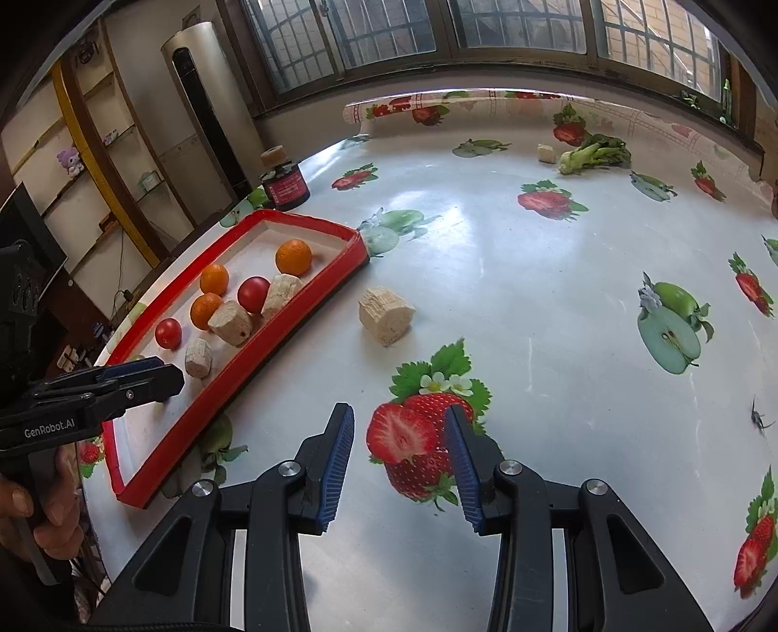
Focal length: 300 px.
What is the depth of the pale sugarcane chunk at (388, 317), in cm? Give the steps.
Physical size: about 3.6 cm
Edge pixels: (362, 295), (405, 332)
Apparent size = sqrt((405 - 362)^2 + (332 - 295)^2) = 57 px
Depth = focal length * physical size / apparent size = 300 * 3.6 / 57 = 18.9 cm
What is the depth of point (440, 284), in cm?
21.8
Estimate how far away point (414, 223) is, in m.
0.28
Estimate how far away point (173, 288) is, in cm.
28.5
